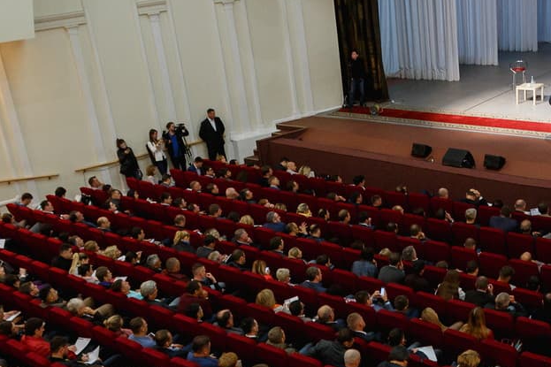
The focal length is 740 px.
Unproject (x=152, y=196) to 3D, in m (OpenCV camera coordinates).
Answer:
(-1.96, 0.23, 12.16)

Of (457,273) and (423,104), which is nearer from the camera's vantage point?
(457,273)

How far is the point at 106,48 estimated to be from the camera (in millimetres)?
13922

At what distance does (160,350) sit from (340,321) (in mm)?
1654

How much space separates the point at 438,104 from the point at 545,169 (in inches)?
184

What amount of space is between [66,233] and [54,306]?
8.99ft

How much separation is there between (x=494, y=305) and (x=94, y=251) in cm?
470

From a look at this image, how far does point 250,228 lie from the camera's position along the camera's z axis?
934cm

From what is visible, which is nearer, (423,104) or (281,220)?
(281,220)

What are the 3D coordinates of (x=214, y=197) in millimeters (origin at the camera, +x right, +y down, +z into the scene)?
(-889, 220, 11102)

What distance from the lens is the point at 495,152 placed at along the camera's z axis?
11.9 m

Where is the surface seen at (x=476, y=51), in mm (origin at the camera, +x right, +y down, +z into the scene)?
(5025, -3283, 18480)

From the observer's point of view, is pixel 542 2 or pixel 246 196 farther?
pixel 542 2

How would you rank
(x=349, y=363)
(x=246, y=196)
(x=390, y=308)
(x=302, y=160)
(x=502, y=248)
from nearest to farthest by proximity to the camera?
(x=349, y=363), (x=390, y=308), (x=502, y=248), (x=246, y=196), (x=302, y=160)

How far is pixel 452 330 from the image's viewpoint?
6.24 m

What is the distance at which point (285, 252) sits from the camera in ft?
29.3

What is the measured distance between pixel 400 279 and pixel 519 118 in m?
6.95

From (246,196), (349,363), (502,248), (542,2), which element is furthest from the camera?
(542,2)

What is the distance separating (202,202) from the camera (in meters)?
11.2

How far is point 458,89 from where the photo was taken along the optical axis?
16.4 metres

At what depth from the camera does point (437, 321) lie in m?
6.43

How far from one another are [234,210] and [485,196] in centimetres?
378

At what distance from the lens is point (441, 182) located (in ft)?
38.5
